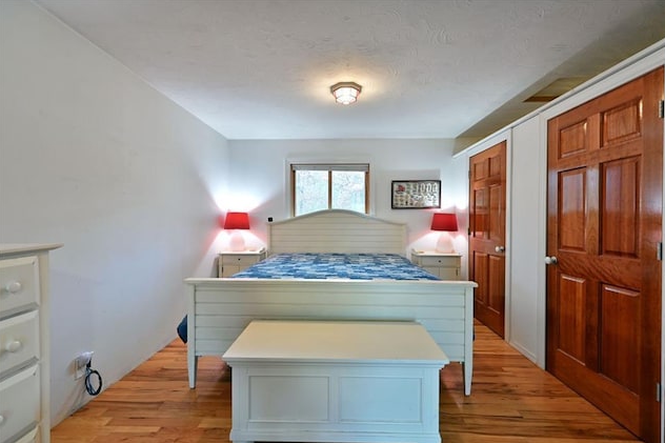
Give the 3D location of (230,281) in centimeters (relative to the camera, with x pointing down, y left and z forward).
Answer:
(40, 67, 198)

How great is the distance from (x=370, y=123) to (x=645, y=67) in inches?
89.8

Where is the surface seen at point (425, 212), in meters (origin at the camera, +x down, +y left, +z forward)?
(-0.13, -1.28, 4.11)

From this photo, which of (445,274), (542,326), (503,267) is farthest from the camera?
(445,274)

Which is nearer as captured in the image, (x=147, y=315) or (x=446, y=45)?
(x=446, y=45)

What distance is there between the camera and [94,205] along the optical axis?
6.20ft

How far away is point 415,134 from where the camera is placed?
12.9 ft

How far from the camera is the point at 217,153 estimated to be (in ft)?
12.5

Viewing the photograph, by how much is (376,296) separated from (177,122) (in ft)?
7.93

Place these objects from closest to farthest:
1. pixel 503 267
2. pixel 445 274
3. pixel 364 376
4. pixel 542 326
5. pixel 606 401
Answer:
pixel 364 376
pixel 606 401
pixel 542 326
pixel 503 267
pixel 445 274

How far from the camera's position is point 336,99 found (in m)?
2.55

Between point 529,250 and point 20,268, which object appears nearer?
point 20,268

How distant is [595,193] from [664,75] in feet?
2.14

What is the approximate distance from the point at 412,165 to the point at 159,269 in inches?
127

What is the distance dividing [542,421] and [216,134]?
13.3 feet

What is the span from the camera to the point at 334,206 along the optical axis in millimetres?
4180

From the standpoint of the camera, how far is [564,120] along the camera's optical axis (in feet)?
6.79

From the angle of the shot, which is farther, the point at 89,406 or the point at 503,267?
the point at 503,267

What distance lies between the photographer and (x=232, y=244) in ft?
13.3

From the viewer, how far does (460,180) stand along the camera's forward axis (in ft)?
12.5

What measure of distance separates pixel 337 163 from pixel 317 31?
2.49 m

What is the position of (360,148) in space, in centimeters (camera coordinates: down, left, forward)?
(-100, -38, 413)

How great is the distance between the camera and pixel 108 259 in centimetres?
200
